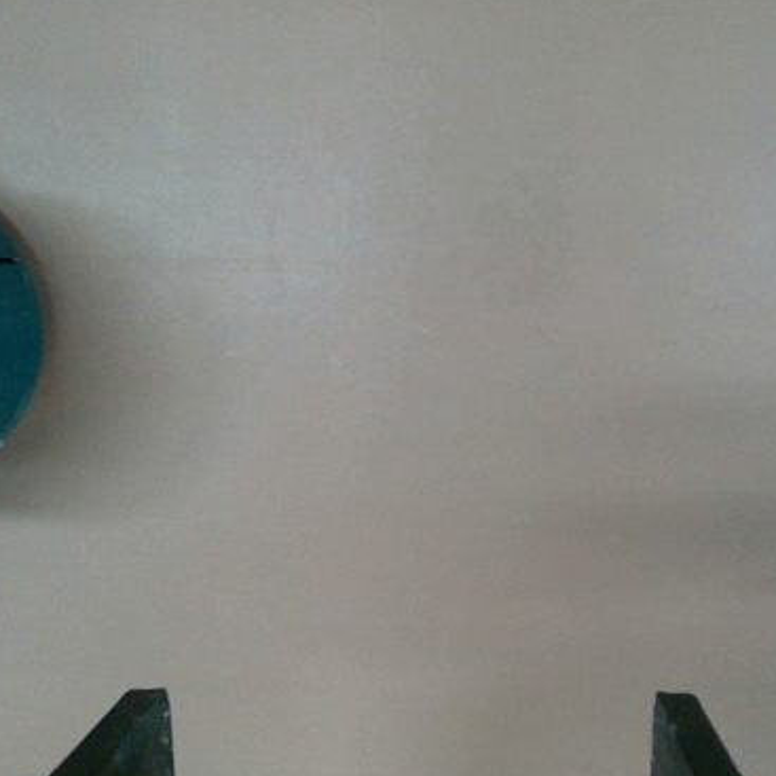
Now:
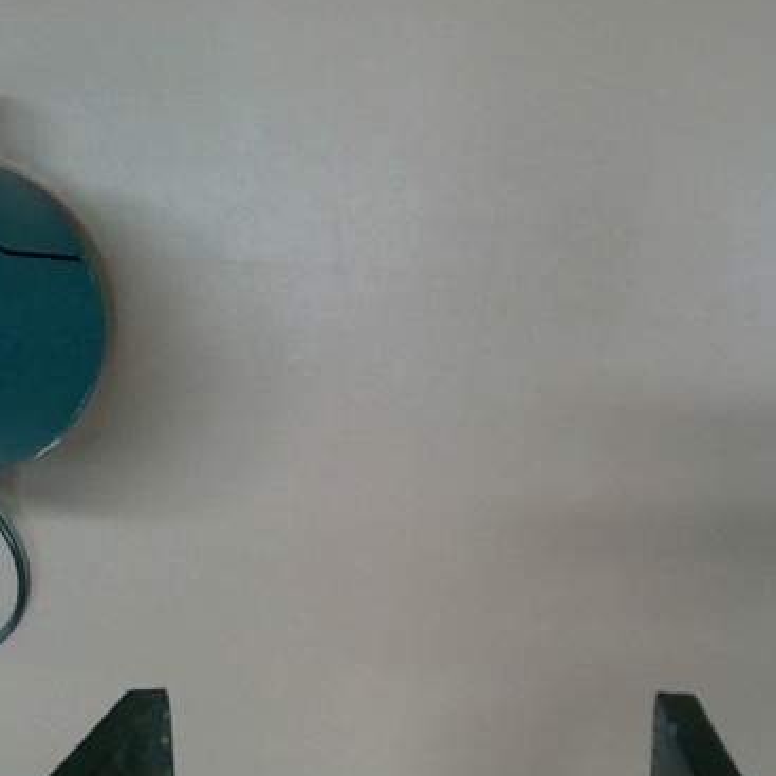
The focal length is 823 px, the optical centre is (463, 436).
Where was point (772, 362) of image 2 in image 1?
[709, 340]
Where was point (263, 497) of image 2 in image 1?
[208, 493]
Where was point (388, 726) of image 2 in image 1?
[343, 716]
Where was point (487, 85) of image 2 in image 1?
[412, 74]
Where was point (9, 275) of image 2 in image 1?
out of view
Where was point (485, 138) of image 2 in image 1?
[412, 127]
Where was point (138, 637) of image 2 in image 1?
[91, 636]
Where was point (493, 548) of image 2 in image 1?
[439, 535]
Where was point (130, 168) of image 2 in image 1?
[61, 169]
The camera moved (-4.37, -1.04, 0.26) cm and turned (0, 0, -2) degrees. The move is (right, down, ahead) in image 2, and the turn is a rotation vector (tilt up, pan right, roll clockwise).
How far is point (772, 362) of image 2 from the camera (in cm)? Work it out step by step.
In image 1: (709, 340)
Lens distortion: small
Corrected for the turn = (709, 340) rotated by (0, 0, 2) degrees = (712, 349)
Shift in x = 712 - 772 = -60 px
Pixels from centre = 712 - 463 = 249 px
Depth = (focal length * move right - pixels from centre * move ahead) / shift = (823 * (-4.37) - 249 * 0.26) / (-60) = (-3596.51 - 64.74) / (-60) = -3661.25 / (-60) = 61.0 cm
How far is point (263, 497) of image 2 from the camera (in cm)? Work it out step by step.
In image 1: (208, 493)
Lens distortion: small
Corrected for the turn = (208, 493) rotated by (0, 0, 2) degrees = (206, 484)
Shift in x = 206 - 263 = -57 px
Pixels from centre = 206 - 463 = -257 px
Depth = (focal length * move right - pixels from centre * move ahead) / shift = (823 * (-4.37) - (-257) * 0.26) / (-57) = (-3596.51 - (-66.82)) / (-57) = -3529.69 / (-57) = 61.9 cm
